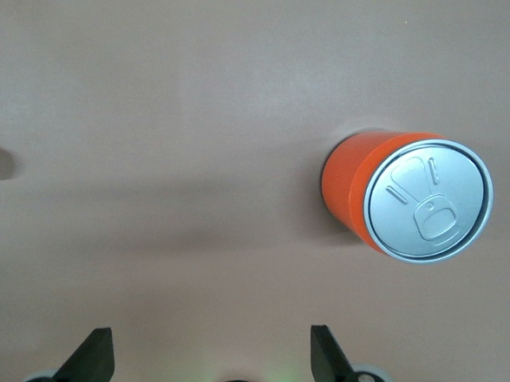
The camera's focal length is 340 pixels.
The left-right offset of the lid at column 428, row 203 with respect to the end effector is 10 in right.
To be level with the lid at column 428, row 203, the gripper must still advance 11 in.
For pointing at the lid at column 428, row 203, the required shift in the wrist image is up.
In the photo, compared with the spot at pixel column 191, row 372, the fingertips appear higher.
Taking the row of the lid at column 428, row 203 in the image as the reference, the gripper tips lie below it.
